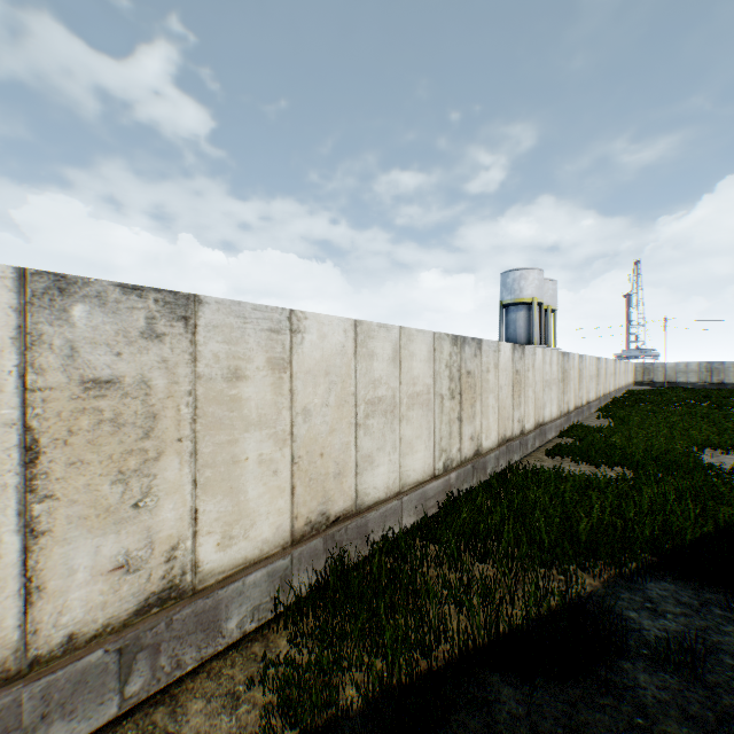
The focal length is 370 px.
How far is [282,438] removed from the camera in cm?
446

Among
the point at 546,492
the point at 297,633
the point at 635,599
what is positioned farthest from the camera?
the point at 546,492

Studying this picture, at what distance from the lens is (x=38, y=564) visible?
2719mm

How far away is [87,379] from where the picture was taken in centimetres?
295

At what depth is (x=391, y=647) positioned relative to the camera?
3.79 metres

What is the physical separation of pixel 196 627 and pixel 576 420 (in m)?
20.0

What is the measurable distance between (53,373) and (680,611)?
726cm

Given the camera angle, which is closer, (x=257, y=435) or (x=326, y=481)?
(x=257, y=435)

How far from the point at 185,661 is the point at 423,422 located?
4874 mm

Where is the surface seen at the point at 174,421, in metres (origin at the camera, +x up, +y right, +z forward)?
(-0.52, -1.82, 3.48)

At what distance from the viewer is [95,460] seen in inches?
118

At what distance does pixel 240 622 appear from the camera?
3.97 metres

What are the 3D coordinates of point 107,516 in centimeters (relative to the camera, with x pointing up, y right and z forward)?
(-125, -216, 305)

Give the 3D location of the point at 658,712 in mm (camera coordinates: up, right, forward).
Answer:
(-3086, 2605, 3275)

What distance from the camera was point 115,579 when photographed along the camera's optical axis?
310 cm

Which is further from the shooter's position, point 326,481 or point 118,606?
point 326,481

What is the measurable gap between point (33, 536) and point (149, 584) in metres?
1.06

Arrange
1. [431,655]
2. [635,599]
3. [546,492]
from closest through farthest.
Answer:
1. [431,655]
2. [635,599]
3. [546,492]

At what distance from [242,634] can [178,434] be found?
237 cm

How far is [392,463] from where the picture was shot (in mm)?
6266

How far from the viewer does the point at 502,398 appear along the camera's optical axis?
34.6 feet

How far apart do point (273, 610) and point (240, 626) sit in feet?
1.44

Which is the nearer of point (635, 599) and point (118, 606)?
point (118, 606)
